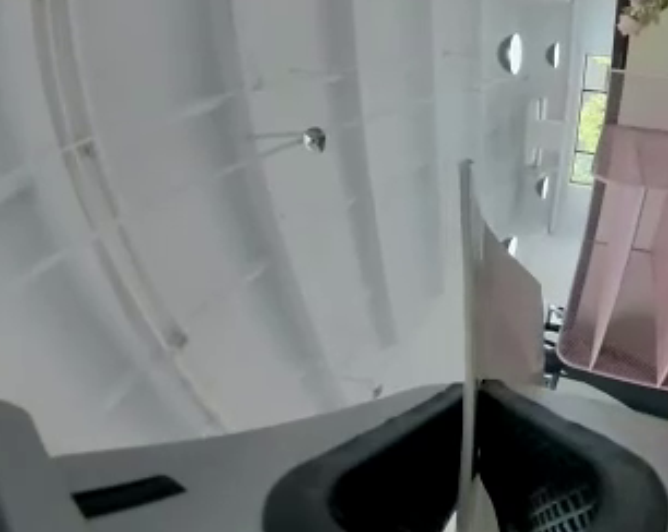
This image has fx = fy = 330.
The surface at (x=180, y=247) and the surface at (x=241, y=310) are 2.6ft apart.
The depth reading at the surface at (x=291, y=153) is 9.7ft.
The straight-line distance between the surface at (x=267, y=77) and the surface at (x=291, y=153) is 2.2ft.
